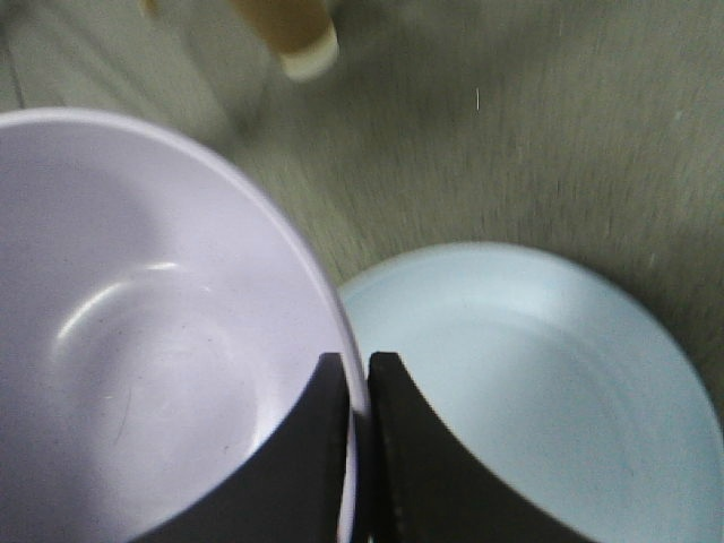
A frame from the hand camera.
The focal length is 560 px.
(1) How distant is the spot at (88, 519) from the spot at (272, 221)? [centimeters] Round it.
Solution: around 9 cm
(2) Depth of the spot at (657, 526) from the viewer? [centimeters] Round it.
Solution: around 23 cm
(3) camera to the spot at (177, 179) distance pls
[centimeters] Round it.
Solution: around 13 cm
